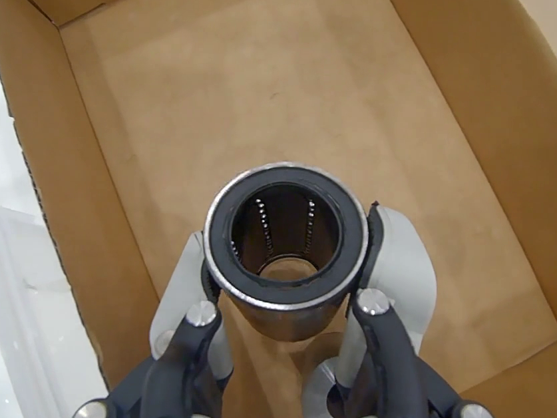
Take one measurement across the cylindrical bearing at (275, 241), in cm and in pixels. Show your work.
Physical size ≈ 5.3 cm
Endpoints: (212, 202), (349, 288)
Size in the image = √((349 - 212)² + (288 - 202)²) = 162 px
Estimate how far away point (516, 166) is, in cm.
15.7
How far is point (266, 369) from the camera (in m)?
0.172
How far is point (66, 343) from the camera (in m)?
0.180
